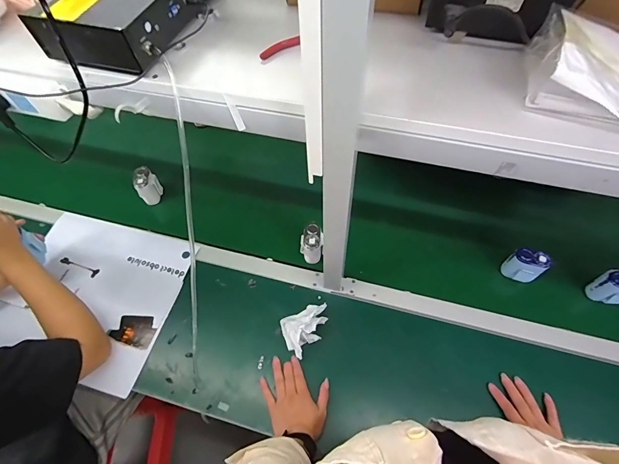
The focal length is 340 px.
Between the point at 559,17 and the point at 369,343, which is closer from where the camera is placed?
the point at 559,17

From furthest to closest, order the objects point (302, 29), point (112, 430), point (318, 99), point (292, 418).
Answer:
point (112, 430) > point (292, 418) > point (318, 99) > point (302, 29)

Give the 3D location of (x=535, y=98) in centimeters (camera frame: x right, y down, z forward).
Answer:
(25.7, -15.1, 38.4)

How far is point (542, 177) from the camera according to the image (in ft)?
1.30

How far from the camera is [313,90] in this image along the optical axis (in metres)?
0.34

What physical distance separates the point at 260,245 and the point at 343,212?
15.28 inches

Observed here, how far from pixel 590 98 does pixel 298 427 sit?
62.4 centimetres

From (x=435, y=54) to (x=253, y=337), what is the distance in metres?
0.60

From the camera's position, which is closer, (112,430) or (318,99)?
(318,99)

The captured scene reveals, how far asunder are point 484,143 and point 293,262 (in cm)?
51.0

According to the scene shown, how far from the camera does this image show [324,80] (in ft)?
1.07

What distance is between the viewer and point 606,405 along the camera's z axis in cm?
59.6

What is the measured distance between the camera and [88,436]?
0.75 m

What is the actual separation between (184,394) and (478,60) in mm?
745

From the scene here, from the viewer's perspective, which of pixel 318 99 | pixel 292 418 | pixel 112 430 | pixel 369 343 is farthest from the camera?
pixel 112 430

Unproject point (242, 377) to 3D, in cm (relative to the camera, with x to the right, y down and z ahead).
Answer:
(-13.4, 29.4, 68.0)

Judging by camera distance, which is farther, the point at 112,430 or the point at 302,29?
the point at 112,430

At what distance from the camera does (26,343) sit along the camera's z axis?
56.8 cm

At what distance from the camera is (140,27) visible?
420 mm

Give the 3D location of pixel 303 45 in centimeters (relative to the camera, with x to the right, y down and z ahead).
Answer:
(-0.5, -16.6, 30.1)

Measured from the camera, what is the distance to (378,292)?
0.76 m

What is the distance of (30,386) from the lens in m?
0.56

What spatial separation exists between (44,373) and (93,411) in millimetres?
249
